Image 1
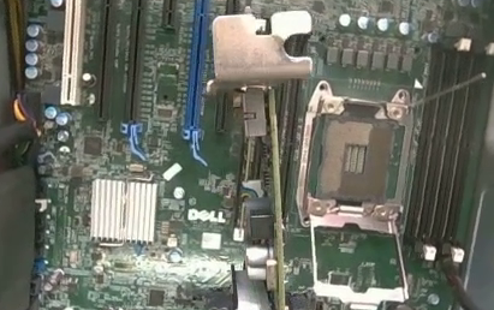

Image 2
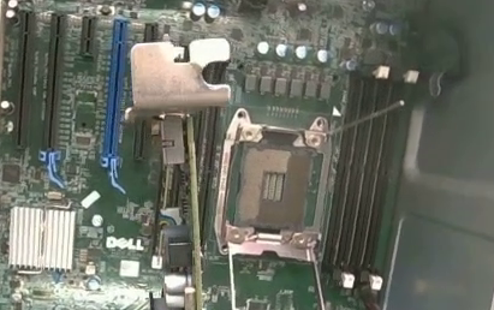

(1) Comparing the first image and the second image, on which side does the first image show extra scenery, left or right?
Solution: left
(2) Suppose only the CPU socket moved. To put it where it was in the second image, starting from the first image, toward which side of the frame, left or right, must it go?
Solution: left
